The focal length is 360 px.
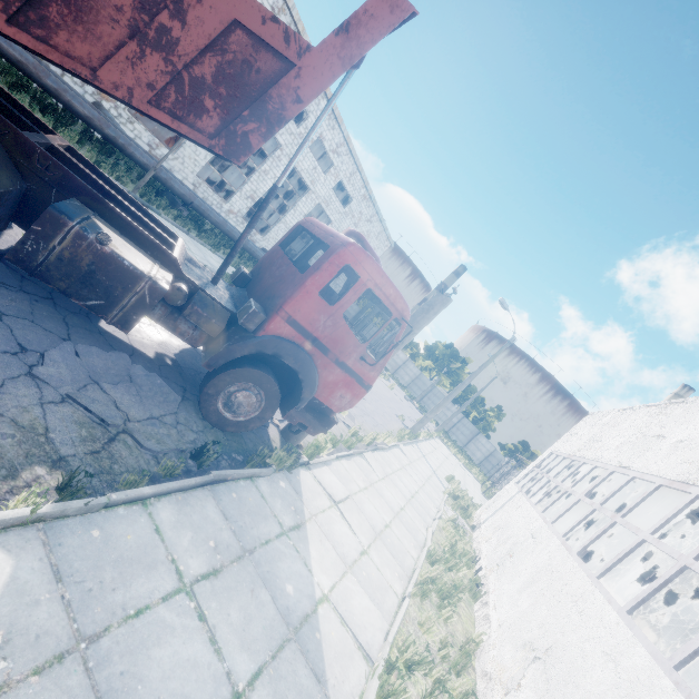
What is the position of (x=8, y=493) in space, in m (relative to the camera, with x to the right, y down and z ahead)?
(-2.75, 1.16, 2.87)

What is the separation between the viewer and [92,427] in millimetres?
3997

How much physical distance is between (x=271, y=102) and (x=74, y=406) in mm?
4063

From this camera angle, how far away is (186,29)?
349 centimetres

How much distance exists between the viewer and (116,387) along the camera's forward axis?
4.77 metres

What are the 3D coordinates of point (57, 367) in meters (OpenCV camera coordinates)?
(-3.45, 0.22, 4.21)

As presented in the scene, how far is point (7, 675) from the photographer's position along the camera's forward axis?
2.15 meters

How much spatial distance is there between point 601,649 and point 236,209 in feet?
85.8

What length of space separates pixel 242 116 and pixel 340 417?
1003cm

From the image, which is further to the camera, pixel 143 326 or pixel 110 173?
pixel 110 173

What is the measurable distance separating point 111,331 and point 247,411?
2504 mm

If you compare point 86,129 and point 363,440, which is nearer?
point 363,440

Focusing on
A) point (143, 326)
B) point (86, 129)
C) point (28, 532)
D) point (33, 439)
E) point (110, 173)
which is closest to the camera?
point (28, 532)

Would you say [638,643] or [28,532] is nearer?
[28,532]

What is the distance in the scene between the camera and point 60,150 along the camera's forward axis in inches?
184

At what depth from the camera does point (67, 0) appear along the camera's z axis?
125 inches

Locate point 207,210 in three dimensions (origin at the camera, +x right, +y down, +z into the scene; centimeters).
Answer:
(-713, -695, 1789)

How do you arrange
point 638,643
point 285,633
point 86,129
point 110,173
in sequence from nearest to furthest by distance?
point 285,633
point 638,643
point 110,173
point 86,129

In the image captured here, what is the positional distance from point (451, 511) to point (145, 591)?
14372mm

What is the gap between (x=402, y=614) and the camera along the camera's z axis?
5.80m

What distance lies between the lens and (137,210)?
5824mm

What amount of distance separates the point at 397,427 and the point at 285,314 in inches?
673

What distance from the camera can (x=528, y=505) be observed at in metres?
12.8
